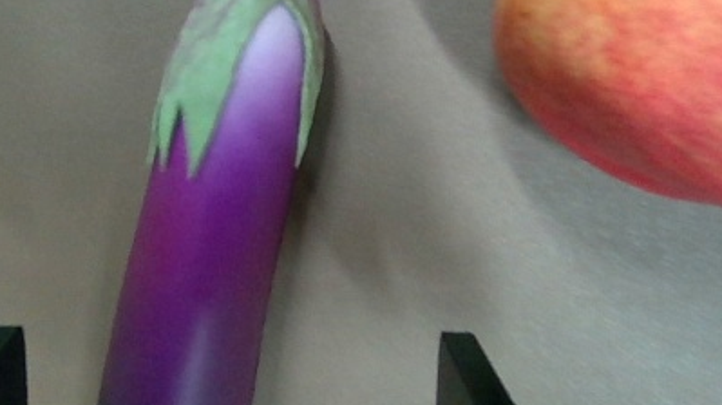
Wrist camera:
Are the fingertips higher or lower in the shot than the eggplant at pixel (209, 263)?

Lower

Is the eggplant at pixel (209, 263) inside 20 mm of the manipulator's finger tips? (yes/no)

No

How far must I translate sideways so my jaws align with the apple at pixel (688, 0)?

7.1 cm to the right

